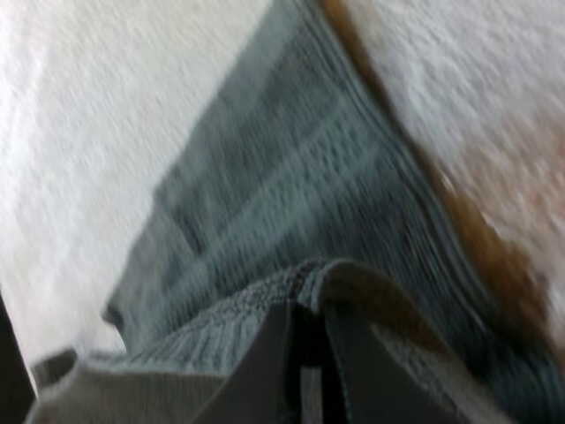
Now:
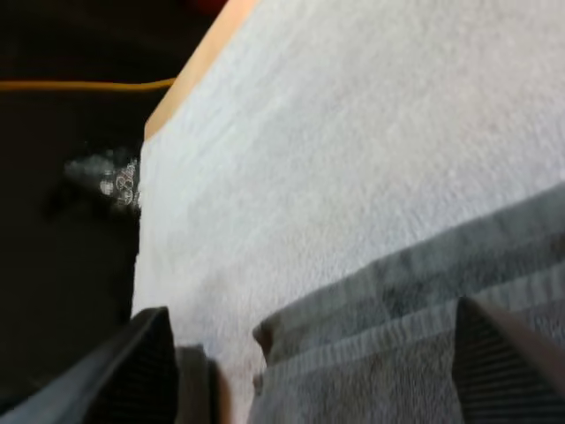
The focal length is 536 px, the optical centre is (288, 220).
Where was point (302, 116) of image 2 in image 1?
[55, 72]
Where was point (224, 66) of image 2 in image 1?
out of view
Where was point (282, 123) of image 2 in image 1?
[43, 87]
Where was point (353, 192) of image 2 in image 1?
[118, 129]
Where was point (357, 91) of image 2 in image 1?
[86, 26]
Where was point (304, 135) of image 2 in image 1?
[64, 91]
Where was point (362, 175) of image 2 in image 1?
[118, 109]
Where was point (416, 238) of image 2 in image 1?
[175, 151]
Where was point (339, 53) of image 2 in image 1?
out of view
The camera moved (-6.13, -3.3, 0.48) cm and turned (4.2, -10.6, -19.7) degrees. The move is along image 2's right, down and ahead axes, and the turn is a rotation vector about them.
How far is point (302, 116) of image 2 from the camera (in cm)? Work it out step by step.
Same point in image 1: (55, 72)
Lens distortion: small
Without the rotation = (55, 72) rotated by (-4.2, 10.6, 19.7) degrees = (218, 71)
Shift in x = 218 - 302 = -84 px
Pixels from centre = 218 - 288 = -70 px
Depth = (focal length · move right - pixels from centre · move ahead) / shift = (536 · (-6.13) - (-70) · 0.48) / (-84) = (-3285.68 - (-33.6)) / (-84) = -3252.08 / (-84) = 38.7 cm
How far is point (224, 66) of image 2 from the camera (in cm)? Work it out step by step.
Same point in image 1: out of view, so can't triangulate
Depth by eye ≈ 55.2 cm
